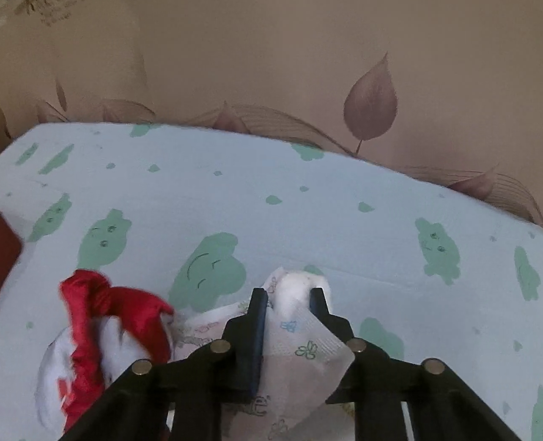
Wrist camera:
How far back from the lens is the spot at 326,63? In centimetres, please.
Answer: 20.5
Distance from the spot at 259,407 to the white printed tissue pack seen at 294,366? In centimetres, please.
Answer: 1.9
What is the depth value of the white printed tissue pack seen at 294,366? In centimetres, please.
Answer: 7.6
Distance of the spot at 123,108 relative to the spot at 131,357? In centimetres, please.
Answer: 34.1
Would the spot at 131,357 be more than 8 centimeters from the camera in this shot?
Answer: Yes.
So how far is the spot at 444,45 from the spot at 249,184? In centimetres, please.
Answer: 21.8
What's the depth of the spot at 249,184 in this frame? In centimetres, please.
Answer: 23.0
